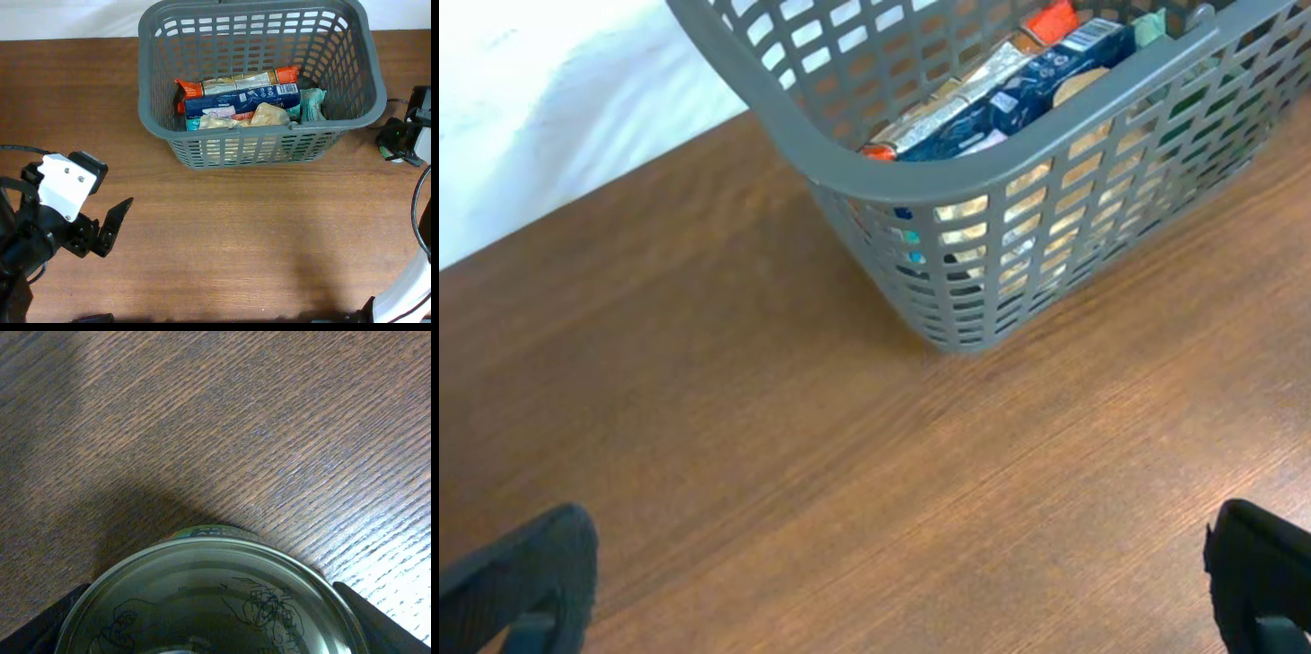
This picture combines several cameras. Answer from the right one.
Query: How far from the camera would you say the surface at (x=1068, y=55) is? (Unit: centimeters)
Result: About 47.5 centimeters
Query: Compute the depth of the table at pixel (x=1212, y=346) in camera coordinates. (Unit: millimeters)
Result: About 449 millimeters
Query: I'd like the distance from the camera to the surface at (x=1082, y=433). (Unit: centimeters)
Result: About 43.8 centimeters
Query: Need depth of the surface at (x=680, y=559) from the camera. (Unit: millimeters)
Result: About 451 millimeters
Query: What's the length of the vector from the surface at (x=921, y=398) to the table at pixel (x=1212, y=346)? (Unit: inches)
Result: About 9.3 inches
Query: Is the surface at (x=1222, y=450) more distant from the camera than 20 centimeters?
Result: Yes
